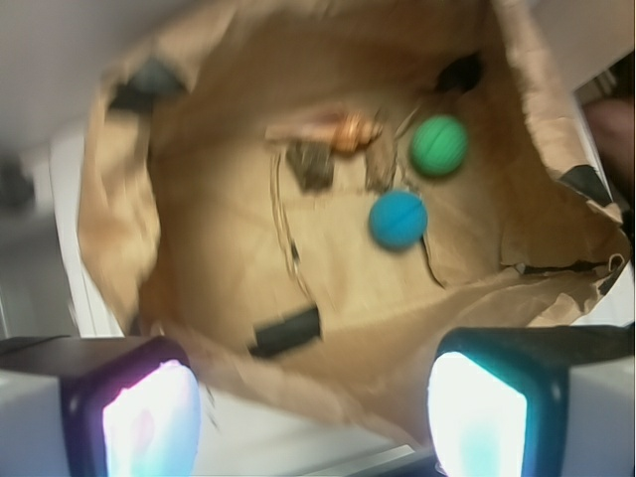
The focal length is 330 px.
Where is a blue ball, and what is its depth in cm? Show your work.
Location: (397, 220)
Edges: (369, 220), (426, 220)
Span in pixels = 426 - 369 = 57 px
Real span ≈ 3.8 cm
Depth = focal length * real span / span in pixels = 330 * 3.8 / 57 = 22.0 cm
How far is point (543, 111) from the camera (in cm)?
13.9
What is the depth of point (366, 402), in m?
0.118
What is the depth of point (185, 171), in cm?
24.5
